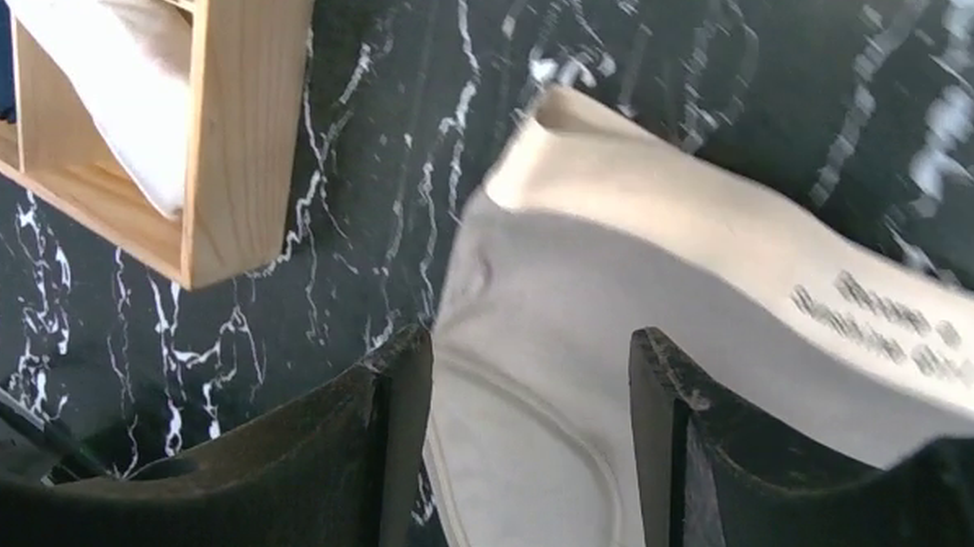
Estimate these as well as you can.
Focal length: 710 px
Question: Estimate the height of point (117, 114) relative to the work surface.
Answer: 4.7 cm

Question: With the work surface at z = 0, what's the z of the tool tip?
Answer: 10.4 cm

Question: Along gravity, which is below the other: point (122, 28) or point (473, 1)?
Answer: point (473, 1)

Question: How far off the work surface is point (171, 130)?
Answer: 4.1 cm

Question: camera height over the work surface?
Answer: 22.3 cm

